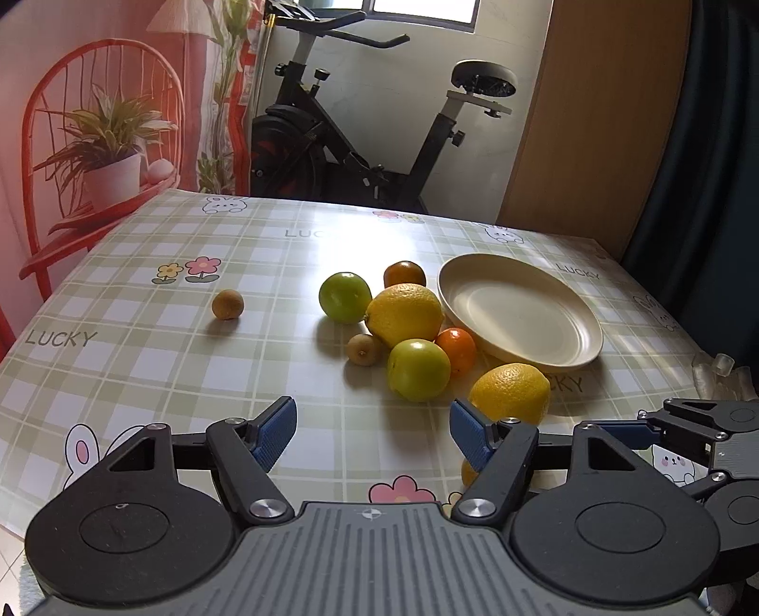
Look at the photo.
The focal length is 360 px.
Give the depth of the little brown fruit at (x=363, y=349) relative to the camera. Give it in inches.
I'd estimate 10.6 inches.
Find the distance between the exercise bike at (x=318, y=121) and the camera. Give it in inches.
The depth is 42.8 inches.
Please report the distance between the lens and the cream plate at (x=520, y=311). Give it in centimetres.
It's roughly 37.6 centimetres from the lens.
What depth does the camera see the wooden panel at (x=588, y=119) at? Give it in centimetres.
Roughly 53.6 centimetres from the viewpoint.
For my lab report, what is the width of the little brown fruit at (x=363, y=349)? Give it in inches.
About 1.1 inches across.
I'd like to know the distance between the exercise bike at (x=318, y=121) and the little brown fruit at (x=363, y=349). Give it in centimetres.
Looks like 110.2 centimetres.
